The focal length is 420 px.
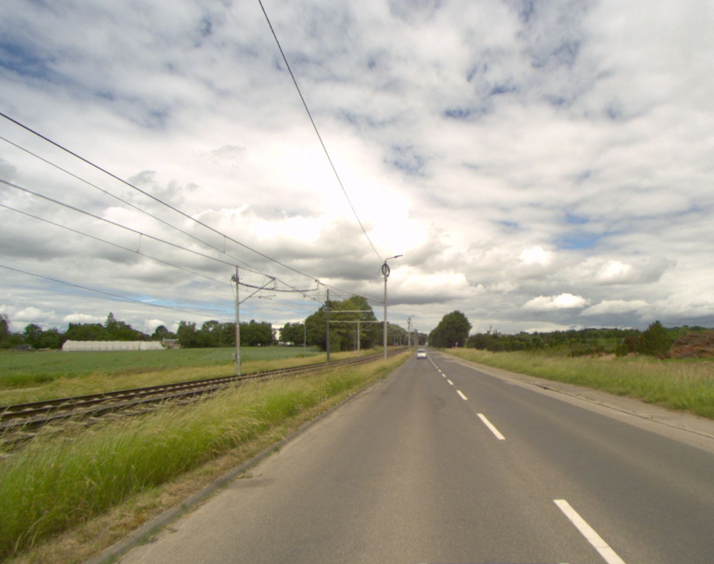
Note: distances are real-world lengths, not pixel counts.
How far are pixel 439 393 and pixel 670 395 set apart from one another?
25.4ft

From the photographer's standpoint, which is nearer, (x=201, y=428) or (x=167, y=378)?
(x=201, y=428)

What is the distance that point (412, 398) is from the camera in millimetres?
14097

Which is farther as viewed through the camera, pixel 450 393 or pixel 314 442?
pixel 450 393

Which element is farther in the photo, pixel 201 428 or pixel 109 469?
pixel 201 428

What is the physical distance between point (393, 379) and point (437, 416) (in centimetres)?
1358

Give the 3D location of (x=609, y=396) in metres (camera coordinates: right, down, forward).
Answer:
(8.56, 3.77, 12.74)

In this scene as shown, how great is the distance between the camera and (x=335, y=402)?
42.1 ft

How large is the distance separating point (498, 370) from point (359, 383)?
51.5ft

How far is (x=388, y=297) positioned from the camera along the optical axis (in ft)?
109

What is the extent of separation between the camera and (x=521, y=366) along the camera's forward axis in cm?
2803

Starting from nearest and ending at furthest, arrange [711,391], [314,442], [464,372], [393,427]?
[314,442], [393,427], [711,391], [464,372]

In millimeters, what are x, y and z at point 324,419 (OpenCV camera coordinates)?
(-760, 3324, 10098)

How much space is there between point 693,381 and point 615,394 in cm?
257

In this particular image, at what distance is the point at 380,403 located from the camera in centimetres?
1316

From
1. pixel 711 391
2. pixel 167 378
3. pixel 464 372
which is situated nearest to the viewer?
pixel 711 391

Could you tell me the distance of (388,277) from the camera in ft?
111

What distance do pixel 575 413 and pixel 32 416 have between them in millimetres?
14654

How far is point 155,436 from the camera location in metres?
4.83

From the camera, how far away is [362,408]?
39.8 feet

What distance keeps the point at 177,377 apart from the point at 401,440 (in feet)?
71.4

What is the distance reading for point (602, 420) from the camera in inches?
351

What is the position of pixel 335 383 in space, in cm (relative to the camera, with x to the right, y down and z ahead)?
(-69, 338, 1409)
